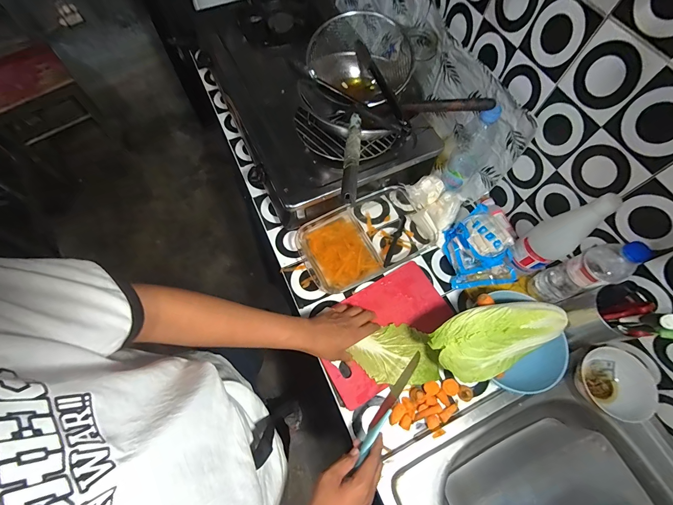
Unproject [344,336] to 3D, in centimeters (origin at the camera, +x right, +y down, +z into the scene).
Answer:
(1.4, 14.5, 53.1)

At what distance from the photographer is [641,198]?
1.500ft

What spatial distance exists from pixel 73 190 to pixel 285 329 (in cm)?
181.1

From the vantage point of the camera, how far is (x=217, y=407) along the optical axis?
0.349 metres

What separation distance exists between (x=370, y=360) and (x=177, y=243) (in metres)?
1.360

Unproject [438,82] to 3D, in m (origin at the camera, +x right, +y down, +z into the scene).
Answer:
(0.249, -0.417, 0.753)

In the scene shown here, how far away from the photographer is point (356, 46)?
0.667 metres

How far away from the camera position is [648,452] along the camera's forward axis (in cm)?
55.6

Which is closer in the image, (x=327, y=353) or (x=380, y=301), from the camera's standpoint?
(x=327, y=353)

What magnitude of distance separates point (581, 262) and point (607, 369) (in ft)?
0.745

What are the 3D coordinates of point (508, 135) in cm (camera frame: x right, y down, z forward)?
(34.6, -23.5, 61.9)

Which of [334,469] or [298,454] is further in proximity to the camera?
[298,454]

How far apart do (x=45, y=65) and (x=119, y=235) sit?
81.5 centimetres

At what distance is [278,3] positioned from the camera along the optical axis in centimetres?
88.1

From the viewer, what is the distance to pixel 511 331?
0.524 metres

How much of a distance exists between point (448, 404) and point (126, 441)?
515 millimetres

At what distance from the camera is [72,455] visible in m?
0.184

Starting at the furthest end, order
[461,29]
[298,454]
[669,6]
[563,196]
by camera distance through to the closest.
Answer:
[298,454] > [461,29] > [563,196] > [669,6]

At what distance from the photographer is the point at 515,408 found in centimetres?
56.6

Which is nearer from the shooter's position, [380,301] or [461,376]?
[461,376]

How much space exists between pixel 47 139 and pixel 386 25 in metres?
1.810

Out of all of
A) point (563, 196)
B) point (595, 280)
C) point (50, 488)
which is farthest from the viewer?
point (563, 196)

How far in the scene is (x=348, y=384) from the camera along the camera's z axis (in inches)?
22.58
